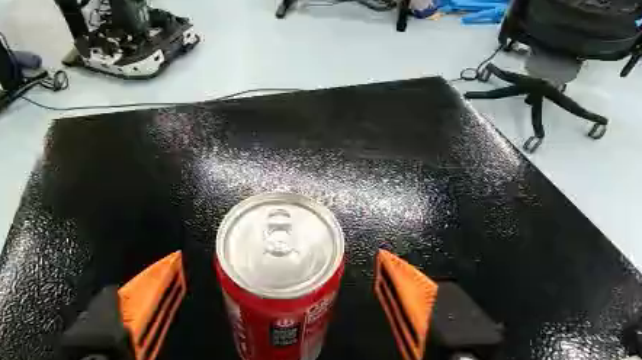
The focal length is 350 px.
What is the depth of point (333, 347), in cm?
22.1
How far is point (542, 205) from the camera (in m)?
0.299
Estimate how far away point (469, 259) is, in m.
0.264
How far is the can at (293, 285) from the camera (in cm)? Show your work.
True span ≈ 4.8 cm
Opposite edges: (221, 285), (339, 285)
Apparent span = 339 − 221 = 118 px
Distance = focal length × true span ÷ apparent span = 350 × 4.8 ÷ 118 = 14.2 cm
